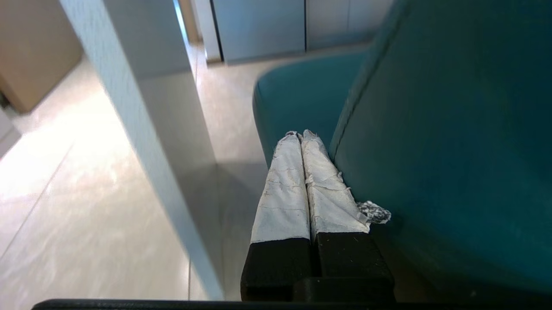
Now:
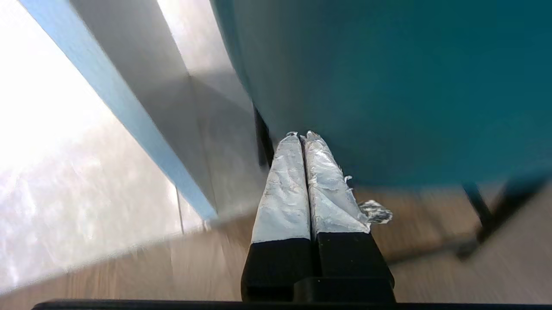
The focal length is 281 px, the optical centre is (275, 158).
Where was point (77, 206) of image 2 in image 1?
[94, 275]
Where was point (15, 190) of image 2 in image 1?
[43, 255]
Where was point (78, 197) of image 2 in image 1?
[96, 267]
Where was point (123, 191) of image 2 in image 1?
[139, 265]
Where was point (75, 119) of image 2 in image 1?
[111, 193]
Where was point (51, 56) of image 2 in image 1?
[105, 140]
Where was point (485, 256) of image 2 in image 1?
out of view
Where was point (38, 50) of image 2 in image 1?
[96, 135]
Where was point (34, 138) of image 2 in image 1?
[73, 208]
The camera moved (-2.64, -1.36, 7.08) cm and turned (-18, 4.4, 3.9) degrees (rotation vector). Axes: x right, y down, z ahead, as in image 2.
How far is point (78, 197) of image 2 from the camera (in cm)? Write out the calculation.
Same point in image 1: (96, 267)
Lens distortion: small
Corrected for the turn = (96, 267) rotated by (18, -4.4, -3.9) degrees = (84, 189)
Shift in y = 189 − 197 = -8 px, too small to triangulate
Estimated depth ≈ 82.4 cm
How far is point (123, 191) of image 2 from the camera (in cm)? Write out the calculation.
Same point in image 1: (139, 265)
Lens distortion: small
Corrected for the turn = (139, 265) rotated by (18, -4.4, -3.9) degrees = (127, 183)
Shift in y = 183 − 191 = -8 px, too small to triangulate
Estimated depth ≈ 83.0 cm
